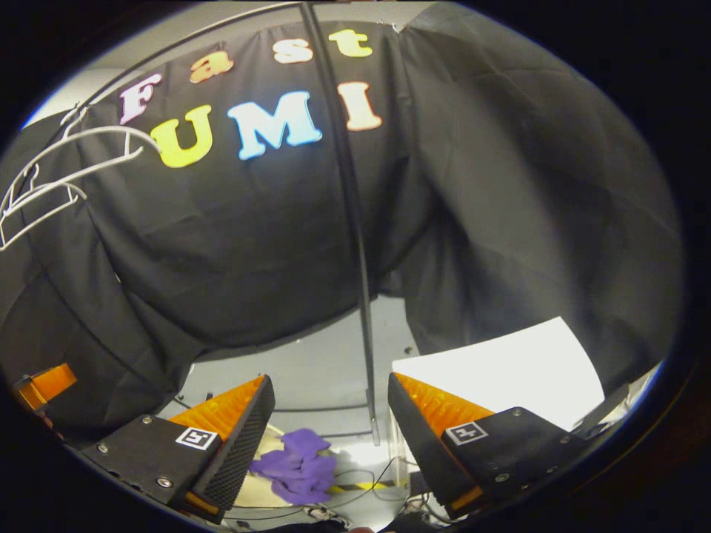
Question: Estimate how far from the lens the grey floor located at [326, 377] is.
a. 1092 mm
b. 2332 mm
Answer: a.

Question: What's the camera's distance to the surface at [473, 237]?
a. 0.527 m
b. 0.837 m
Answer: b.

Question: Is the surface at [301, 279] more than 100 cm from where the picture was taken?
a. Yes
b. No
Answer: a.

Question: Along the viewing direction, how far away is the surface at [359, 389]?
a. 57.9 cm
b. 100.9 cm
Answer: b.

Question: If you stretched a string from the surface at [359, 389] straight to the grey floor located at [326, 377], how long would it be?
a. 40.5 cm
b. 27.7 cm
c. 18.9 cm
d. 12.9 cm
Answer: c.

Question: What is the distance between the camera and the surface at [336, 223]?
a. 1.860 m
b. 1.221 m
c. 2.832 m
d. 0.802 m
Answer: b.

